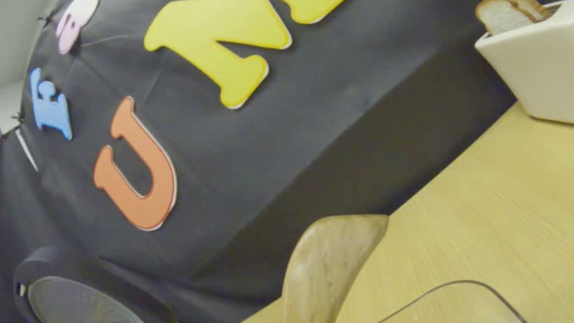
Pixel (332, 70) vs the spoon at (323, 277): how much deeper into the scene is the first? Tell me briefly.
39.8 cm.
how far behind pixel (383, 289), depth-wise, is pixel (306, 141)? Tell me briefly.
Estimated 18.3 cm.
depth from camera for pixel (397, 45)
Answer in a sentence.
Its depth is about 43.5 cm.
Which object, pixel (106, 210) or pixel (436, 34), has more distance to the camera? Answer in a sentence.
Pixel (106, 210) is deeper.
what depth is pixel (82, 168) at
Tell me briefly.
Close to 72.5 cm.
